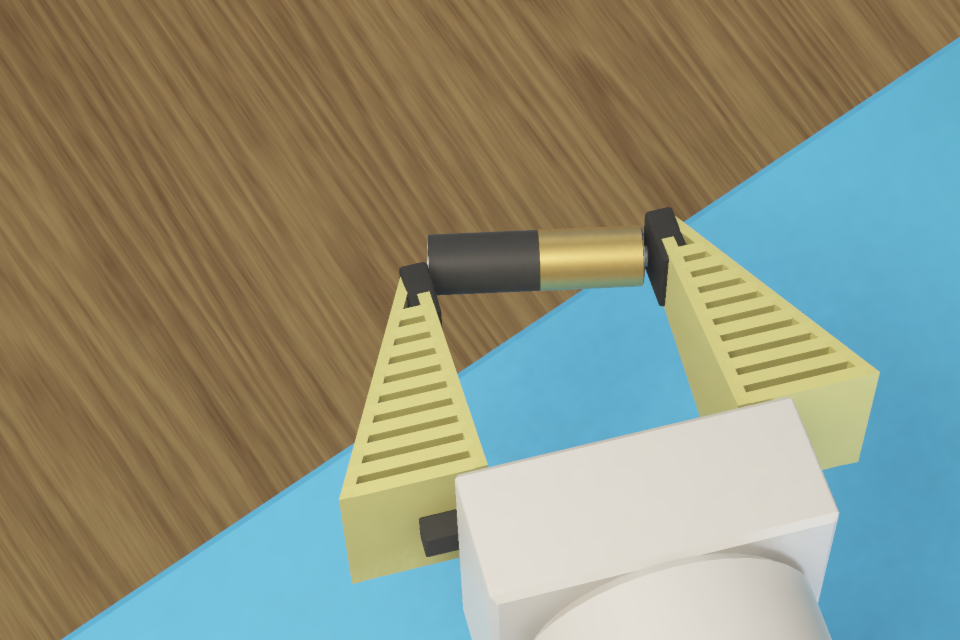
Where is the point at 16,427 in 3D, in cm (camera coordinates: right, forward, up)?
(-32.1, 146.9, -7.4)

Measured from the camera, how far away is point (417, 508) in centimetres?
45.0

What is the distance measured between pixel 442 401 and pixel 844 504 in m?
0.186

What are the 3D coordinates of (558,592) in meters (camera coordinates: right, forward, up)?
(0.015, 0.416, -0.053)

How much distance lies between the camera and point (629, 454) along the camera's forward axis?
431 mm

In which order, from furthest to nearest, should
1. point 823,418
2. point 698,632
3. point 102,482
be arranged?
point 102,482 → point 823,418 → point 698,632

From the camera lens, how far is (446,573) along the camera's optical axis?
60.0 centimetres

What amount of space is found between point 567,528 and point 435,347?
0.209 feet

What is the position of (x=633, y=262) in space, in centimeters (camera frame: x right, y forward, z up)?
(3.5, 48.8, 1.3)

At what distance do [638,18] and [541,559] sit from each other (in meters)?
1.145

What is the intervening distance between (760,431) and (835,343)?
3.8 centimetres

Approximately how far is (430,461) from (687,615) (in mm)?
69

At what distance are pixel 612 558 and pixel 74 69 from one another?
1178 millimetres

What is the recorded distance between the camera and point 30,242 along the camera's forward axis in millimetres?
1500

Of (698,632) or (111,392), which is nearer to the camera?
(698,632)

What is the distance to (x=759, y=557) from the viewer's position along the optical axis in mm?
423

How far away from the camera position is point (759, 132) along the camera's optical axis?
1505 mm

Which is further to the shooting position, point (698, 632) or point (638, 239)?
point (638, 239)

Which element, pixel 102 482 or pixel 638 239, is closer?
pixel 638 239

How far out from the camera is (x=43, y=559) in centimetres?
144.7

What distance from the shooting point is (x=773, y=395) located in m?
0.451

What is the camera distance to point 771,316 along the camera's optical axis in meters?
0.467

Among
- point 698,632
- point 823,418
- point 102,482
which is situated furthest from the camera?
point 102,482
